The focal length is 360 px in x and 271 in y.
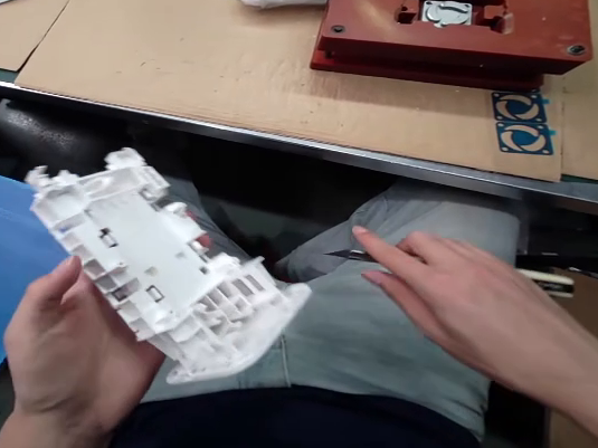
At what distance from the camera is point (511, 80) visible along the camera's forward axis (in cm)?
35.6

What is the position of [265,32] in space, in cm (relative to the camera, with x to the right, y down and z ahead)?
(-3.0, -27.5, 34.8)

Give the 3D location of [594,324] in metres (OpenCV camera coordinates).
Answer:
(0.405, 0.172, 0.714)

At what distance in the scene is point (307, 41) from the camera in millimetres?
355

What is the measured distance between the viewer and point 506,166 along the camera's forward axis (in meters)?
0.373

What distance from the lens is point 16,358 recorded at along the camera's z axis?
6.91 inches

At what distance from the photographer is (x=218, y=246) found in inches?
22.76

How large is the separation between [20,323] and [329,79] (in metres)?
0.364

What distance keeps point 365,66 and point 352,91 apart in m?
0.034

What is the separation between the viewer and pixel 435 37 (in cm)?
30.8

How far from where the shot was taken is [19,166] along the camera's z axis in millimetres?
885

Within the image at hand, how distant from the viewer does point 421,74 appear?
1.142ft

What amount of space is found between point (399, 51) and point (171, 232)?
288 millimetres

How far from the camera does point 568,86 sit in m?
0.387

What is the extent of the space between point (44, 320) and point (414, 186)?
457 millimetres

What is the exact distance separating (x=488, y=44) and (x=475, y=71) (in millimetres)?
32

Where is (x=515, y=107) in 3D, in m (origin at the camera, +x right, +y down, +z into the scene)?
(0.200, -0.151, 0.381)

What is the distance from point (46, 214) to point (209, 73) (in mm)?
255
